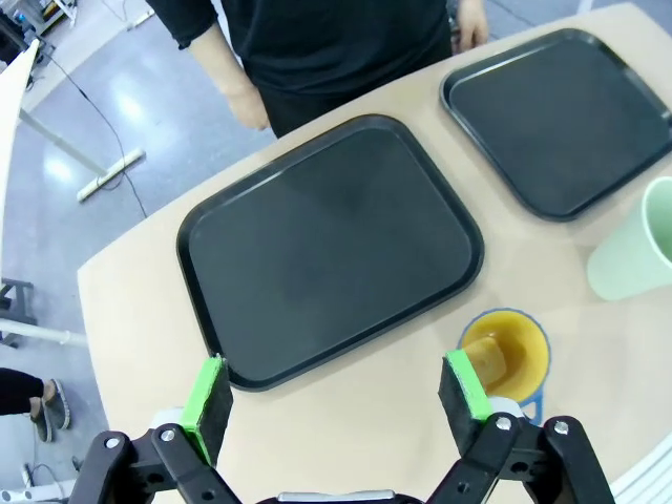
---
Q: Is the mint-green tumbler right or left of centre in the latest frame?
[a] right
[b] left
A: [a]
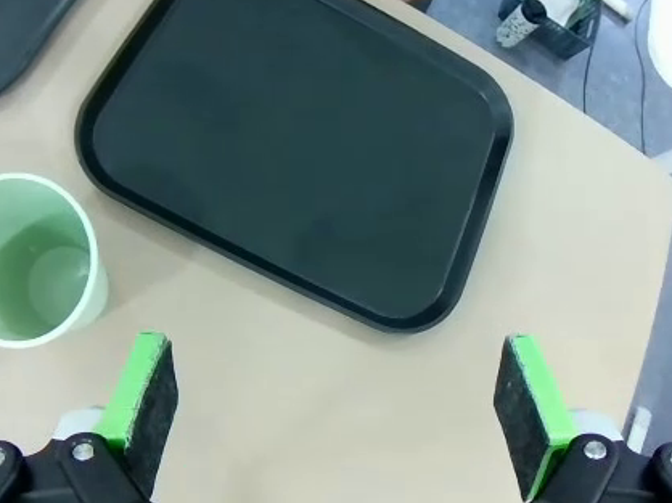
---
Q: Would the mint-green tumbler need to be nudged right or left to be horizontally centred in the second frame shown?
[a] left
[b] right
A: [b]
